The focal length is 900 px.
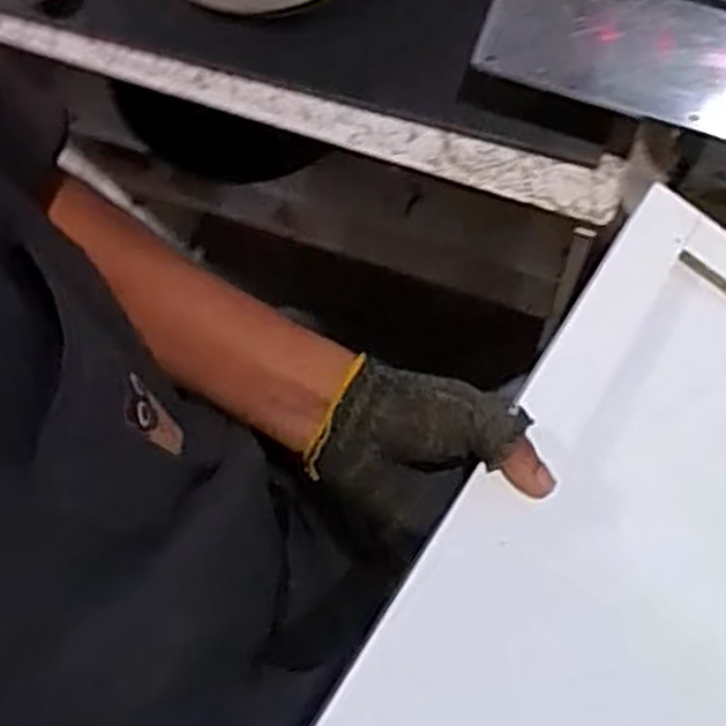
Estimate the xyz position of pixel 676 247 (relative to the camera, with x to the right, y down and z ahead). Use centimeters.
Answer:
(23.6, -8.6, 64.8)

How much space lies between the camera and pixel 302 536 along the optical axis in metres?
0.605

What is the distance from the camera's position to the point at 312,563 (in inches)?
23.99

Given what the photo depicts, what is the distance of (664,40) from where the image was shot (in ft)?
2.548

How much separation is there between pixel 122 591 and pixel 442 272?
0.866 metres

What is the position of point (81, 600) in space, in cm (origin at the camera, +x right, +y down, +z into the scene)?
(-10.0, 8.4, 35.6)

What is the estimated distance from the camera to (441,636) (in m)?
0.488

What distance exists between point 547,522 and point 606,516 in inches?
1.65

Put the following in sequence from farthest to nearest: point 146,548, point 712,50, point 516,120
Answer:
point 516,120
point 712,50
point 146,548

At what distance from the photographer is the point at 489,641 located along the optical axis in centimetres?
49.7

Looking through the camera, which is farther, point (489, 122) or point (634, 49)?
point (489, 122)

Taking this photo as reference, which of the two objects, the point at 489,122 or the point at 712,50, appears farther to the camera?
the point at 489,122

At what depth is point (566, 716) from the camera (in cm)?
49.7

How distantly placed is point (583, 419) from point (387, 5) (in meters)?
0.576

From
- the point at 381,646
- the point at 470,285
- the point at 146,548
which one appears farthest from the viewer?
the point at 470,285

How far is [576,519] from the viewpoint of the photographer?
1.753 feet

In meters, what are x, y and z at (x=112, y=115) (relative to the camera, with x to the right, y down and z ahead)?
(-0.308, -0.310, 1.148)

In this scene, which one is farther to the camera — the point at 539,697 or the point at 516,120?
the point at 516,120

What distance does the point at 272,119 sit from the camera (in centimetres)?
91.2

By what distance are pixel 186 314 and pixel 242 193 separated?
64.7 cm

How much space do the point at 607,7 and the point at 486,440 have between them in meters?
0.482

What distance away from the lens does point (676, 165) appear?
84.2 centimetres

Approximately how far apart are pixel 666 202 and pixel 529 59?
0.705 feet
